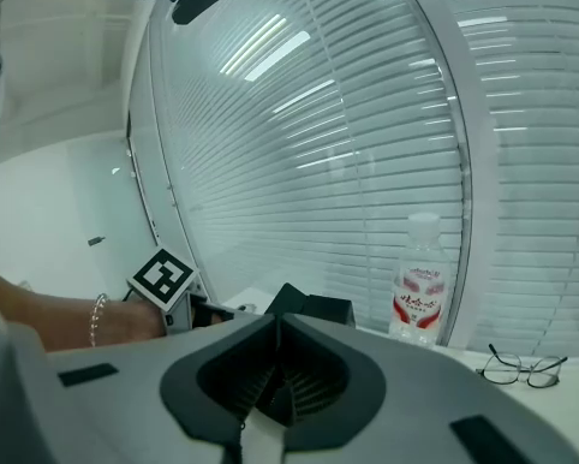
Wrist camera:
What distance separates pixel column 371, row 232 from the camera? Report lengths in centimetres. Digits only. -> 27.9
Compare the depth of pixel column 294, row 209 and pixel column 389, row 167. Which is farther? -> pixel column 294, row 209
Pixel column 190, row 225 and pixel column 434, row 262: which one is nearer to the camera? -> pixel column 434, row 262
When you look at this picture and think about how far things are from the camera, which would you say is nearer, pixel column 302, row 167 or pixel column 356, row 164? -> pixel column 356, row 164
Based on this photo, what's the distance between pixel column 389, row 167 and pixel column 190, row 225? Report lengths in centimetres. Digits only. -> 79.5
